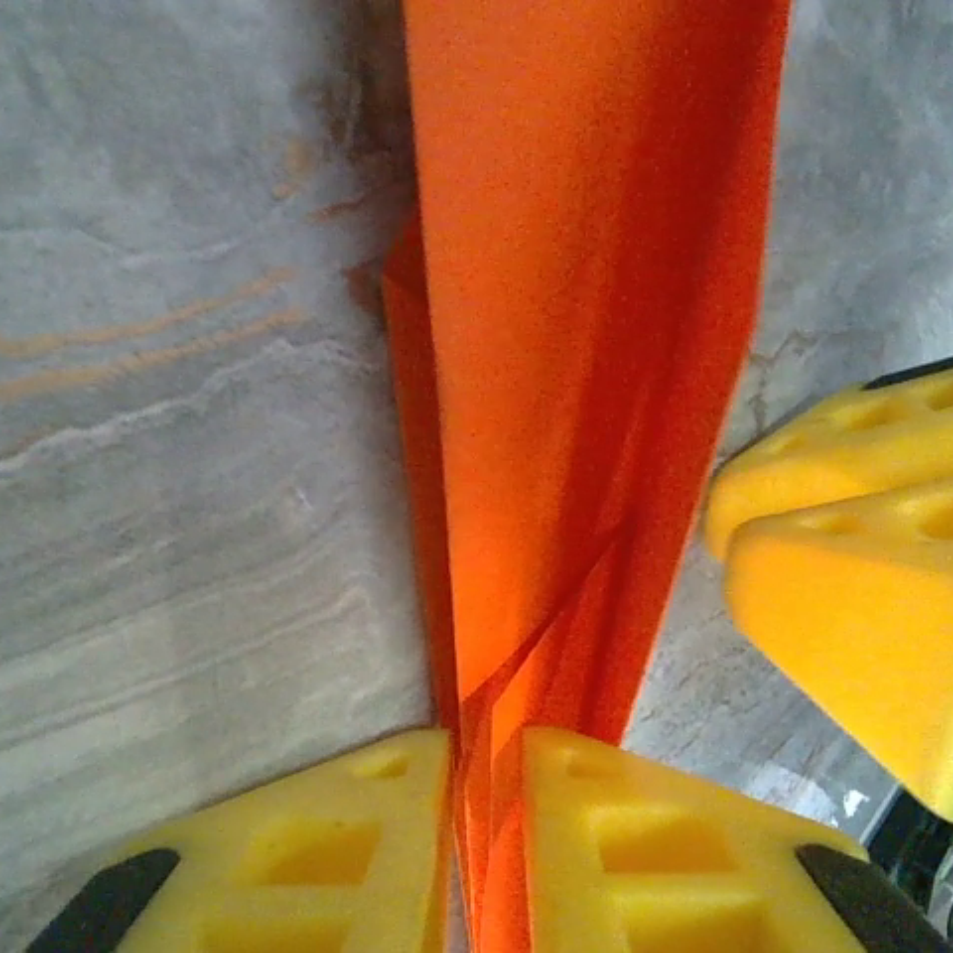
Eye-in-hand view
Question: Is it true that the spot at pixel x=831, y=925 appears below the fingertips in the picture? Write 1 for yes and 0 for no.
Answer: 1

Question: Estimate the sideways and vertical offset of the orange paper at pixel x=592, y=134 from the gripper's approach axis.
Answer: 1.1 centimeters to the right, 6.9 centimeters up

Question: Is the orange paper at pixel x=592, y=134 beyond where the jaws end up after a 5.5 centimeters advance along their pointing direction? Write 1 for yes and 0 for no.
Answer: 0

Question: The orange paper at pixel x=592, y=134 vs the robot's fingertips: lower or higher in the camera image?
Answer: higher

